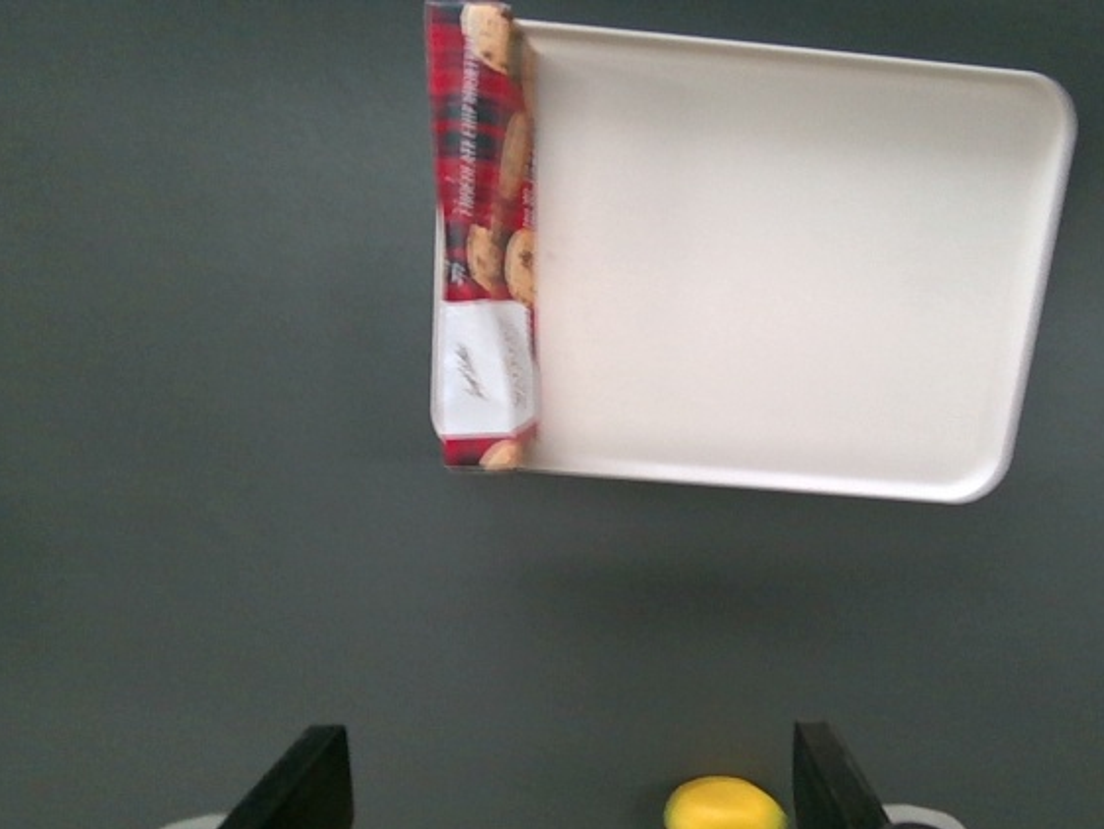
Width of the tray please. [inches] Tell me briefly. Close to 12.7 in.
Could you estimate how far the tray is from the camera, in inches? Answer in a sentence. I'd estimate 18.8 in.
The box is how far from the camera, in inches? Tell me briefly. Close to 15.9 in.
